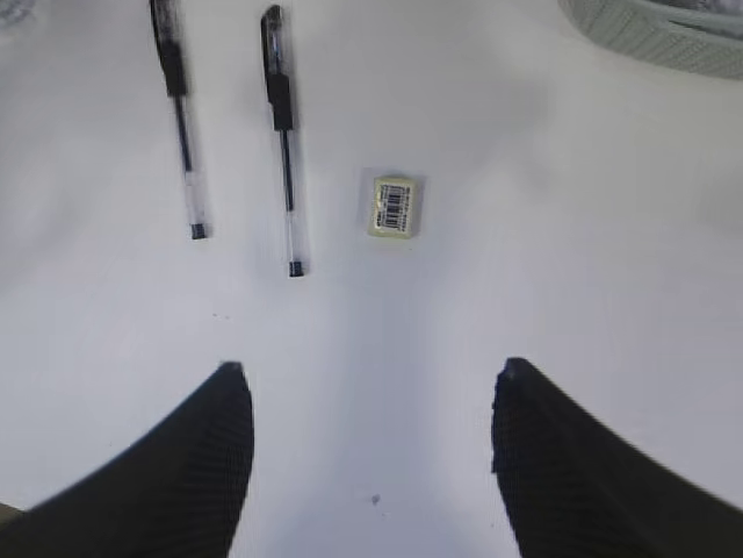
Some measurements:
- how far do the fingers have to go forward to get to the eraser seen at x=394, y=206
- Approx. 18.8 cm
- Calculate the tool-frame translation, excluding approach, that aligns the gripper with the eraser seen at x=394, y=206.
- Right by 1.7 cm / down by 2.8 cm
